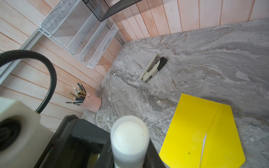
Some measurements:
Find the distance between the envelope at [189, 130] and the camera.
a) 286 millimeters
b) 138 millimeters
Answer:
a) 286 millimeters
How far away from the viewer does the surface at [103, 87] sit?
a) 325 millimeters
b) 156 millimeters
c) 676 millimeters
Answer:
c) 676 millimeters
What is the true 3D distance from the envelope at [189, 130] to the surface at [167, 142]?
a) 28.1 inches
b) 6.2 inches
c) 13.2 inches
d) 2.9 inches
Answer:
d) 2.9 inches
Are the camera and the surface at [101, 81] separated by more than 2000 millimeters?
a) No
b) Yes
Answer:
a) No
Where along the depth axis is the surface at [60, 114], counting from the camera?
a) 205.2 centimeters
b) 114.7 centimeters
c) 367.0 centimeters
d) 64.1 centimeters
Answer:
d) 64.1 centimeters
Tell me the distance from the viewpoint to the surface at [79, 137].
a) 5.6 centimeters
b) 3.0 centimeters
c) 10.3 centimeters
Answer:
c) 10.3 centimeters
